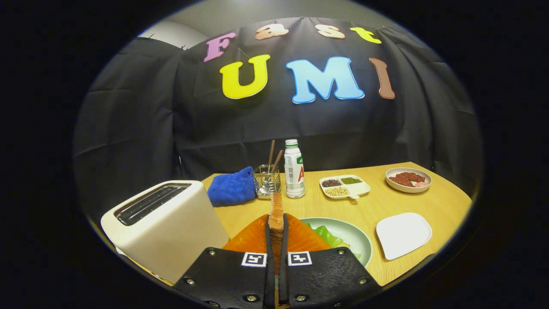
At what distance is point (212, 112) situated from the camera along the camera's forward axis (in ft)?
2.248

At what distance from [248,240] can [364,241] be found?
21.5cm

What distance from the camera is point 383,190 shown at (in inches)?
14.23

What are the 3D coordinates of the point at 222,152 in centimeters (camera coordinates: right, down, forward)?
(-30.6, -5.0, 72.7)

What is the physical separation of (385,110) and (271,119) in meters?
0.585

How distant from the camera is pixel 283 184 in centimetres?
52.5

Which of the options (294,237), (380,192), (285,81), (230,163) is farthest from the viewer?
(230,163)

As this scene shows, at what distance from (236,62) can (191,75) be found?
0.358m

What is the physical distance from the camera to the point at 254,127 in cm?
65.5

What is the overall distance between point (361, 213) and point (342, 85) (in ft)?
1.970

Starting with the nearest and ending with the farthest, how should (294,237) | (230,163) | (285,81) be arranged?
(294,237) → (285,81) → (230,163)

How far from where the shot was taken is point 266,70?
1.893 ft

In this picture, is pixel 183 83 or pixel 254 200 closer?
pixel 254 200

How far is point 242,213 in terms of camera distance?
1.181 ft

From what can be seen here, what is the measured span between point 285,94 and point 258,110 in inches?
6.11

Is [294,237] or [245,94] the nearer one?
[294,237]

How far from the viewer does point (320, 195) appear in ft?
1.364

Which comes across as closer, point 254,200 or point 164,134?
point 254,200

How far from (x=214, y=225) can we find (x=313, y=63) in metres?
0.797

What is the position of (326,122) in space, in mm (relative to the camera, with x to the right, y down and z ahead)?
(213, -192, 575)

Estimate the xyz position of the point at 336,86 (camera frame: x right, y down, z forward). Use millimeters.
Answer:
(267, -385, 518)

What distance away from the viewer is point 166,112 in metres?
0.683

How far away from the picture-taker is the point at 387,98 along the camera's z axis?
481 millimetres
